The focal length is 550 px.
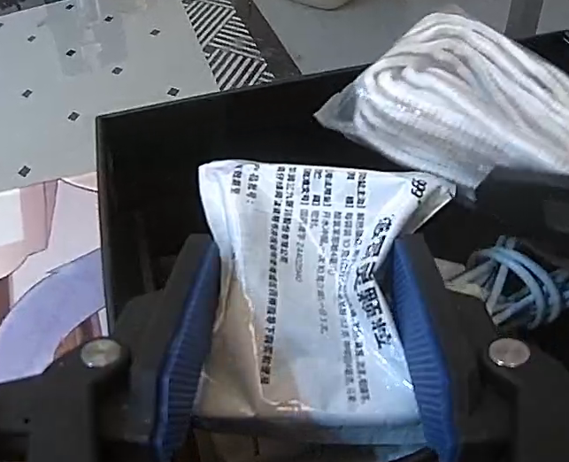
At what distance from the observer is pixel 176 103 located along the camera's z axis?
0.506ft

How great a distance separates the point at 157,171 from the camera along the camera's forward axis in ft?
0.54

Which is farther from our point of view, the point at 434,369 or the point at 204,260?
the point at 204,260

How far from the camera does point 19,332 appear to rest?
0.19 metres

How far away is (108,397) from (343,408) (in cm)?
5.2

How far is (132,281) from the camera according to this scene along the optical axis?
0.444 feet

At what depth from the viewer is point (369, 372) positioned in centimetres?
11.5

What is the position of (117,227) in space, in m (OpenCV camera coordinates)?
(-0.043, 0.000, 0.137)

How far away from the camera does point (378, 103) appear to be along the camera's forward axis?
13.5cm

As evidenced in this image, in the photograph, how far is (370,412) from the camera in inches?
4.30

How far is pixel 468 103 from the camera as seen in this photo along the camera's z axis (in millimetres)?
130

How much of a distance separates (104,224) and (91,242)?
0.10 meters

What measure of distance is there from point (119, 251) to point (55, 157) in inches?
5.86

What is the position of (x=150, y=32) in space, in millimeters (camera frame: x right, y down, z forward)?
(-93, -132, 345)

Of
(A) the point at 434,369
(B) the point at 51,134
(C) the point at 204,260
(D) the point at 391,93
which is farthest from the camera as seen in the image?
(B) the point at 51,134

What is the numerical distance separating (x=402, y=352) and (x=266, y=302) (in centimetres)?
3.2

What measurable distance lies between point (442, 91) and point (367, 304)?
0.187 feet

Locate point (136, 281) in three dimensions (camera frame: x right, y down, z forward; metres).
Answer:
(-0.038, 0.014, 0.140)

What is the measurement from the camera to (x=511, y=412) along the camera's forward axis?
73 millimetres

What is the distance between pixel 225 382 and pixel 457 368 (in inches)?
2.10

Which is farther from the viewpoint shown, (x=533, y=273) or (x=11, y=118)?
(x=11, y=118)

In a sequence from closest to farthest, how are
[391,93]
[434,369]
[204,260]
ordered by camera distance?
[434,369] → [204,260] → [391,93]

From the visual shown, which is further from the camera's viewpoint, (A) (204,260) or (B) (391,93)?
(B) (391,93)
